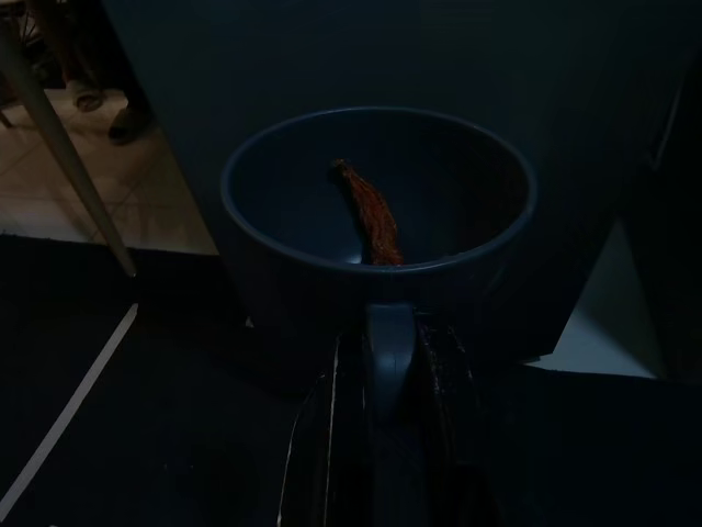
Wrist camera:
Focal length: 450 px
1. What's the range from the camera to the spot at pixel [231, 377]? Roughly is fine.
The camera is 89 cm from the spot at pixel [231, 377].
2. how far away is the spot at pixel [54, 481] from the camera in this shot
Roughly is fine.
82 cm from the camera.
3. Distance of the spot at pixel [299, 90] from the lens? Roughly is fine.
Estimated at 46 cm.
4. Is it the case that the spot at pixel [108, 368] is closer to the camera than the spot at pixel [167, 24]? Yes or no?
no
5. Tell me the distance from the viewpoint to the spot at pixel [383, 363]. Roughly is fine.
The camera is 9 cm from the spot at pixel [383, 363].
